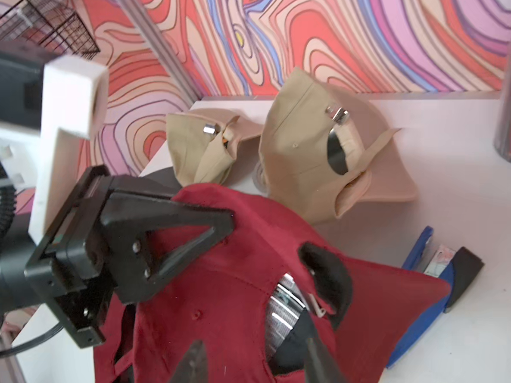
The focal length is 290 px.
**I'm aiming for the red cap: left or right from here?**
left

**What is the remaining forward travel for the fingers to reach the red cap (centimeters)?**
10.4 cm from the fingertips.

